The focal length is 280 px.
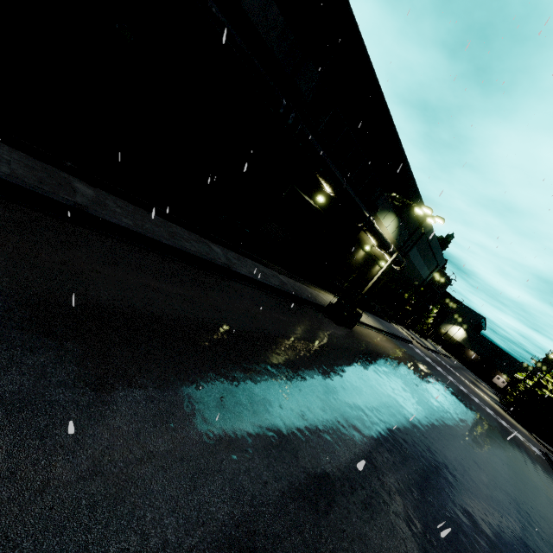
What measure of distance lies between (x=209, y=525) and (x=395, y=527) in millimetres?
3672

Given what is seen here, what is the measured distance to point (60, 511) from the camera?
2295 millimetres

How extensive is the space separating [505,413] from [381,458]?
147 ft

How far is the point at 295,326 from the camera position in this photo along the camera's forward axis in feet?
35.1

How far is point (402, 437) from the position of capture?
26.8 ft

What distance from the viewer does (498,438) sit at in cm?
1848

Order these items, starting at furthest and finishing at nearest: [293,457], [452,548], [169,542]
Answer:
[452,548] > [293,457] > [169,542]

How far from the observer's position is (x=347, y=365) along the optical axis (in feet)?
35.2

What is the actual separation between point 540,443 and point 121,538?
4868 cm

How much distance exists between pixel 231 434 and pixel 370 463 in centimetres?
359

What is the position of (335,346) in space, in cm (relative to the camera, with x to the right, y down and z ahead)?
(253, 301, 1180)

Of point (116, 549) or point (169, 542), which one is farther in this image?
point (169, 542)

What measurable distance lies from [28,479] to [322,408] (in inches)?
217

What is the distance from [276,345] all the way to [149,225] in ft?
18.0

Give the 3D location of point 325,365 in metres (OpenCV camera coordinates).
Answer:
(1.61, 2.94, 9.09)

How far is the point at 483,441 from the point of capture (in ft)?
47.9

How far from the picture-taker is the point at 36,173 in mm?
6750

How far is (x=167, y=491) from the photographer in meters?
2.94

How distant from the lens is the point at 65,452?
2.65 m

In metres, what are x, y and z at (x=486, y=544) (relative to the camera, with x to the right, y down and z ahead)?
(4.65, 5.95, 6.13)

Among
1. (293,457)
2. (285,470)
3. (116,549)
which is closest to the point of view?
(116,549)

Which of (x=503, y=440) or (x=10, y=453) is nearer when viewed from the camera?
(x=10, y=453)
